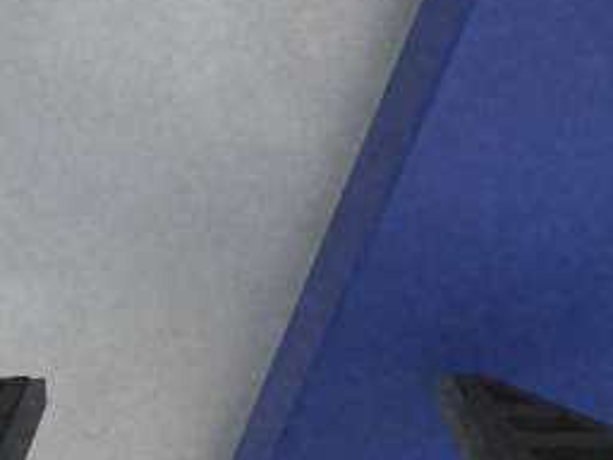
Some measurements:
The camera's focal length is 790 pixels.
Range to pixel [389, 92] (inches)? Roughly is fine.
4 inches

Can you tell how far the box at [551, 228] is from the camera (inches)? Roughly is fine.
4 inches

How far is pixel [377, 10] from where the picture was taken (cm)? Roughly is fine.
11 centimetres

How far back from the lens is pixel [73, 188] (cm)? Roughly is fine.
12 centimetres

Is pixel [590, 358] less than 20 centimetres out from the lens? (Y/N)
Y

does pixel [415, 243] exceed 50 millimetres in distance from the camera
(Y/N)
Y

